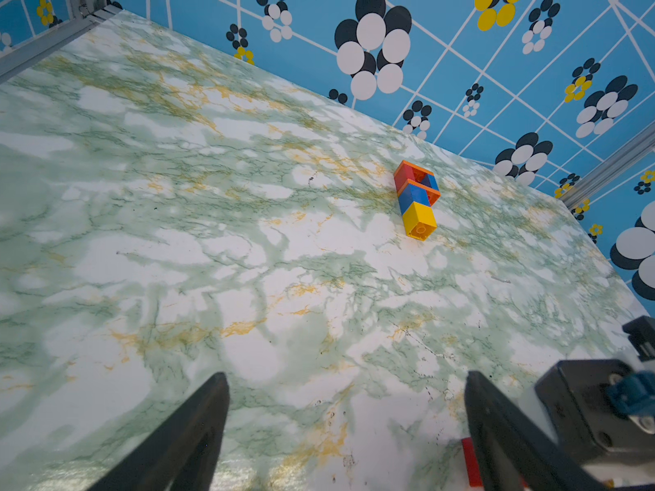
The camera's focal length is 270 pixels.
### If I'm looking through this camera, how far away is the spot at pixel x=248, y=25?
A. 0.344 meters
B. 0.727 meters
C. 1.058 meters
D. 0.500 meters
D. 0.500 meters

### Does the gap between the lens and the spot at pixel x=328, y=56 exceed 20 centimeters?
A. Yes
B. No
A. Yes

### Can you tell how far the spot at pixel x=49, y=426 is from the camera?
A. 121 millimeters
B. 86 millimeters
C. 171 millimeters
C. 171 millimeters

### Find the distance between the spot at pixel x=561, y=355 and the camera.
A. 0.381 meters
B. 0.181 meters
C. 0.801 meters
A. 0.381 meters

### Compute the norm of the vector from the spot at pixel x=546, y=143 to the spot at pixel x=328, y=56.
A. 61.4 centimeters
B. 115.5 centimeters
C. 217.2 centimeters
A. 61.4 centimeters

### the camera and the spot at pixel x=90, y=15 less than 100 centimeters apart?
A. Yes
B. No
A. Yes

